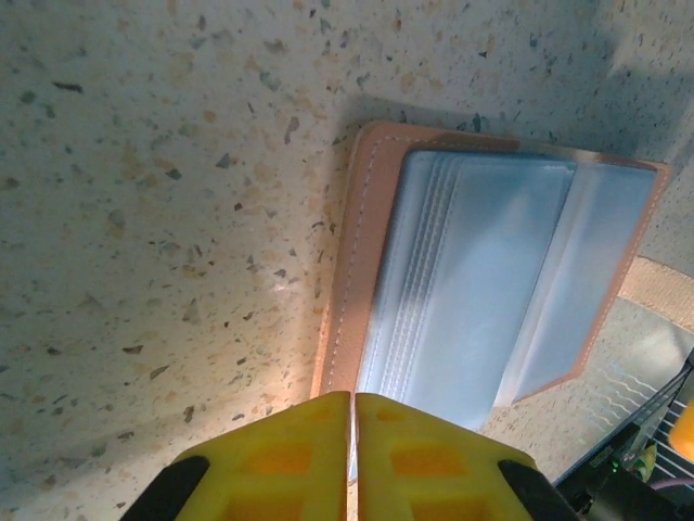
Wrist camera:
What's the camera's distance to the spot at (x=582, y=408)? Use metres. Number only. 0.304
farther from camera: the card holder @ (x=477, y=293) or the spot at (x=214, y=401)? card holder @ (x=477, y=293)
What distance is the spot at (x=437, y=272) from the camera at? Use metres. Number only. 0.102
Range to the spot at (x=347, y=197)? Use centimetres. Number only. 8.9
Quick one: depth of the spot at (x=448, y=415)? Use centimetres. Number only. 13.1
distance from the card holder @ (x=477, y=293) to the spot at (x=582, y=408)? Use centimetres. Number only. 25.4
